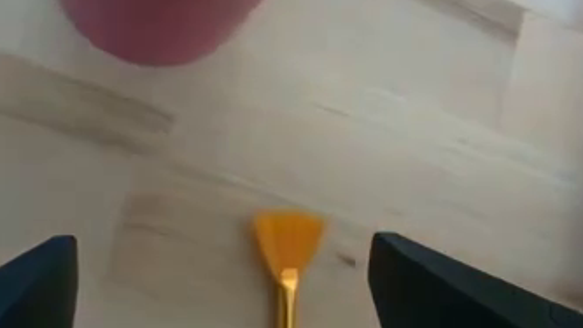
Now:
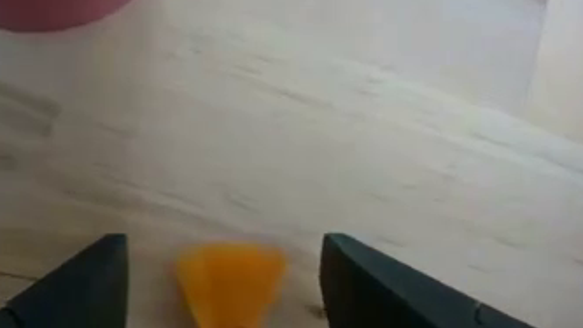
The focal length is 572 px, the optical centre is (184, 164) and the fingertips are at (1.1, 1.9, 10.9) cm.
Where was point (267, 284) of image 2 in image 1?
[313, 240]
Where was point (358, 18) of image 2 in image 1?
[378, 57]
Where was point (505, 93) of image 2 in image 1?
[483, 112]
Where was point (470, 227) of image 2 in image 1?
[456, 205]
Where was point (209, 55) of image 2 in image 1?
[276, 83]
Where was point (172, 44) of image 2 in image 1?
[251, 75]
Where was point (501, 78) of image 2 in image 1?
[480, 100]
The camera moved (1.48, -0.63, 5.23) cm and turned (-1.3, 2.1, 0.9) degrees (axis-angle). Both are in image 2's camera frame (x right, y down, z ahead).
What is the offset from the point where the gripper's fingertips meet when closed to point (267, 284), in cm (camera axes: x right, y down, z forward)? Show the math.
Same point in image 1: (313, 240)
Lens distortion: small
With the camera's turn undone = (313, 240) rotated by (1.3, -2.1, -0.9) degrees = (292, 224)
Shift in y = 224 − 284 = -60 px
Pixels from centre = 224 − 164 = 60 px
Depth = (focal length × move down − pixels from centre × move ahead) ÷ shift = (572 × (-0.63) − 60 × 5.23) ÷ (-60) = (-360.36 − 313.8) ÷ (-60) = -674.16 ÷ (-60) = 11.2 cm
Right of the camera = (x − centre x) × depth ÷ focal length = (267 − 184) × 11.2 ÷ 572 = 1.6 cm
Down from the camera = (y − centre y) × depth ÷ focal length = (284 − 164) × 11.2 ÷ 572 = 2.3 cm
From the fingertips = (right, down, depth) − fingertips = (1.6, 2.3, 11.2) − (1.1, 1.9, 10.9) = (0.5, 0.4, 0.3) cm
Between the fingers? yes
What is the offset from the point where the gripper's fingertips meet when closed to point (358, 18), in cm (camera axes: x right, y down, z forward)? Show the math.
Same point in image 1: (378, 57)
Lens distortion: small
With the camera's turn undone = (378, 57) rotated by (1.3, -2.1, -0.9) degrees = (354, 42)
Shift in y = 42 − 18 = 24 px
Pixels from centre = 42 − 164 = -122 px
Depth = (focal length × move down − pixels from centre × move ahead) ÷ shift = (572 × (-0.63) − (-122) × 5.23) ÷ 24 = (-360.36 − (-638.06)) ÷ 24 = 277.7 ÷ 24 = 11.6 cm
Right of the camera = (x − centre x) × depth ÷ focal length = (358 − 184) × 11.6 ÷ 572 = 3.5 cm
Down from the camera = (y − centre y) × depth ÷ focal length = (18 − 164) × 11.6 ÷ 572 = -3.0 cm
From the fingertips = (right, down, depth) − fingertips = (3.5, -3.0, 11.6) − (1.1, 1.9, 10.9) = (2.4, -4.9, 0.7) cm
Between the fingers? no
